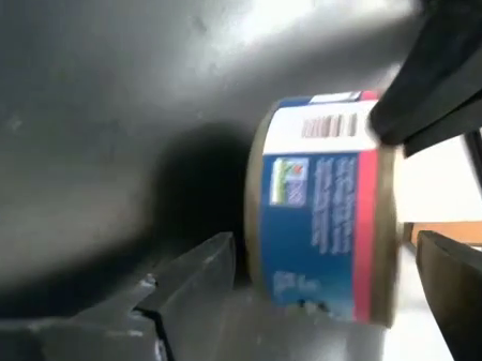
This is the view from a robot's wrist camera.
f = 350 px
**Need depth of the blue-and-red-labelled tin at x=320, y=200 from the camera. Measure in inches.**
3.7 inches

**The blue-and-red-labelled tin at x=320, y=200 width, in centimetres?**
4.3 centimetres

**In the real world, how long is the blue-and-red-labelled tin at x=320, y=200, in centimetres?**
6.7 centimetres

